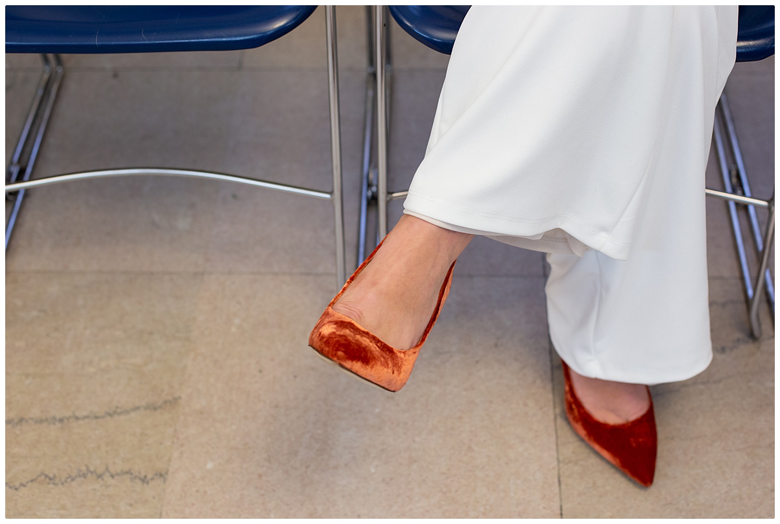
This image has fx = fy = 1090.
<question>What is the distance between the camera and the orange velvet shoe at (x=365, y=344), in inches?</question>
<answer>About 38.1 inches.</answer>
